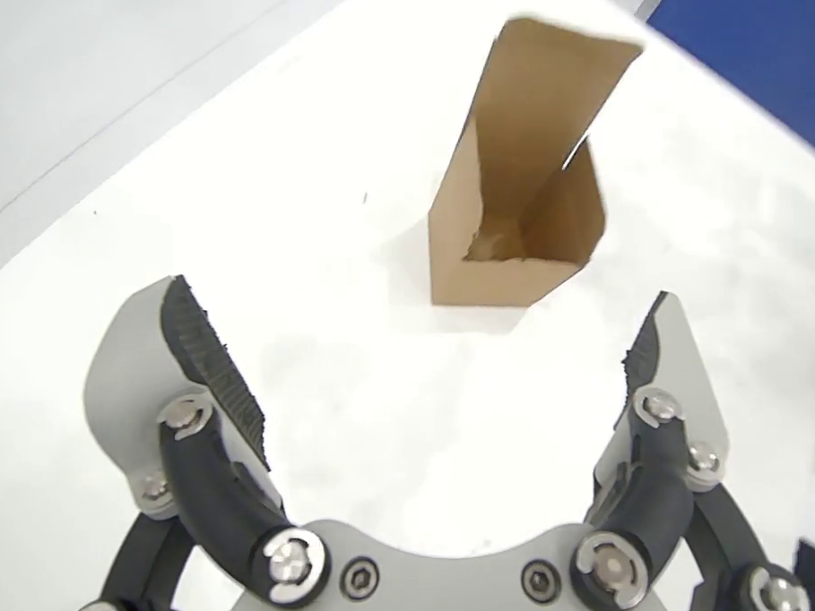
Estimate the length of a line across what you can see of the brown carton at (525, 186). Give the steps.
Actual size ≈ 18.1 cm
Edges: (496, 305), (564, 29)
Size in pixels = sqrt((564 - 496)^2 + (305 - 29)^2) = 284 px
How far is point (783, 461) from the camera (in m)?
0.350
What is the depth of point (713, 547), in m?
0.076
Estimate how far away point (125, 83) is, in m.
1.059
